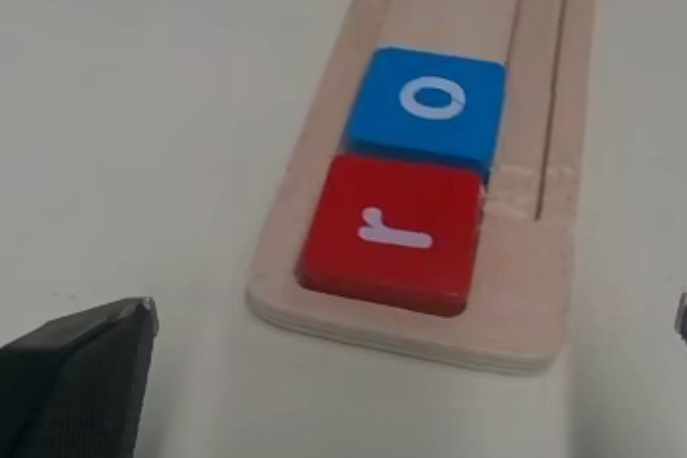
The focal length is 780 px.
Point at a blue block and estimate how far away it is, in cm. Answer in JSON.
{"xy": [428, 107], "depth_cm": 16.9}
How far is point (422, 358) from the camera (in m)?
0.14
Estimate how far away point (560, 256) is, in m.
0.15
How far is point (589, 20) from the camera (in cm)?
19.3
